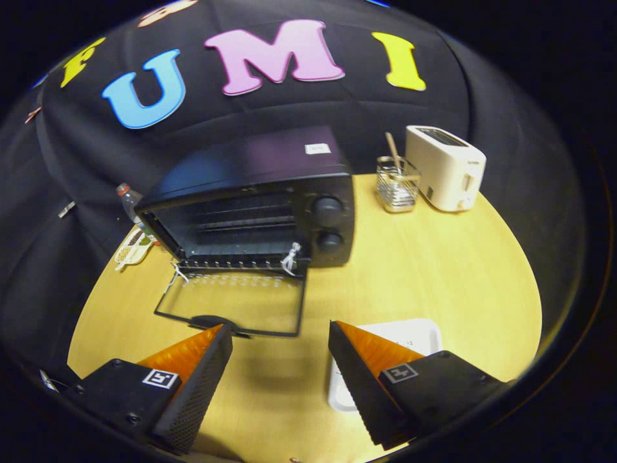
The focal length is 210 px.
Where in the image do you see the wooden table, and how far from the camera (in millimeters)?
[441,282], 303 millimeters

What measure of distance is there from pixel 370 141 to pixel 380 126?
0.07 meters

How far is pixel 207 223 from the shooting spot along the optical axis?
41.5cm

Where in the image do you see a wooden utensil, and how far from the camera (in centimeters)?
[393, 149], 43.9 centimeters

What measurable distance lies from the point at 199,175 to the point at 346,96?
19.89 inches

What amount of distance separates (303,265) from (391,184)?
256mm

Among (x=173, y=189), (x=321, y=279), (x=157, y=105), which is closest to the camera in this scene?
(x=173, y=189)

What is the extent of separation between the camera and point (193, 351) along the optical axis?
8.8cm

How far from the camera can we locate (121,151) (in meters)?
0.48

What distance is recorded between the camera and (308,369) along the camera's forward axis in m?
0.23

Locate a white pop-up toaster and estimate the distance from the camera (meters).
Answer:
(447, 166), 0.346 meters

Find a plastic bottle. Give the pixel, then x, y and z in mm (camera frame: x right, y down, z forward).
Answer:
(129, 199), at (-369, -84, 319)

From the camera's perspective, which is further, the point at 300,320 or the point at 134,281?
the point at 134,281

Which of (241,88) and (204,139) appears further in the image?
(204,139)

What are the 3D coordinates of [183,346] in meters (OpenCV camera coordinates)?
(-0.071, 0.079, 0.090)

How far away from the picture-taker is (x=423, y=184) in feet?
1.49

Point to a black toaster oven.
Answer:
(254, 199)

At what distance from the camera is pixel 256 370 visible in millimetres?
234

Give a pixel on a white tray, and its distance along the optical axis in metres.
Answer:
(415, 334), 0.239 metres

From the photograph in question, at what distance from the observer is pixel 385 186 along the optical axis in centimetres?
42.5

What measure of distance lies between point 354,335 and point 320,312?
19.0 centimetres

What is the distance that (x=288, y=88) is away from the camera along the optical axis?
1.512 ft

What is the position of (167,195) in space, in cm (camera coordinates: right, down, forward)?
(-20.2, -6.3, 25.3)
